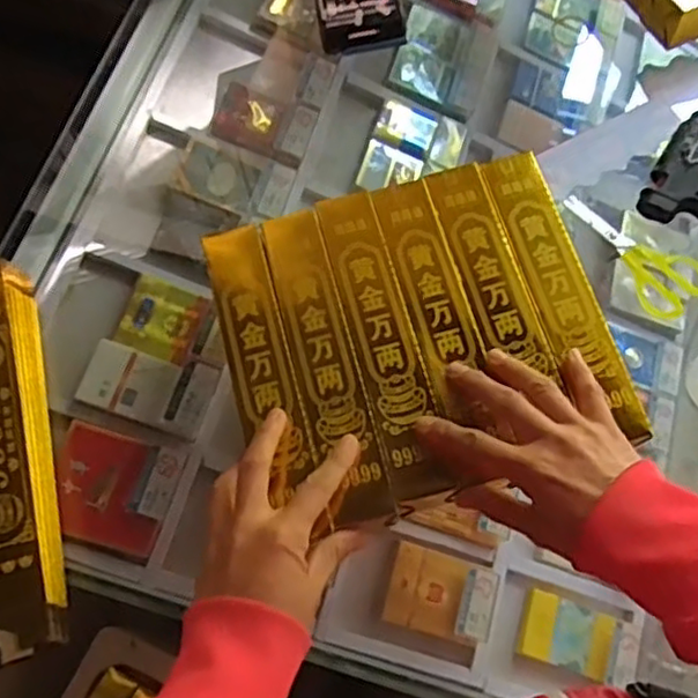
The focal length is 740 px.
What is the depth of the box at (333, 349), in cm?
51.4
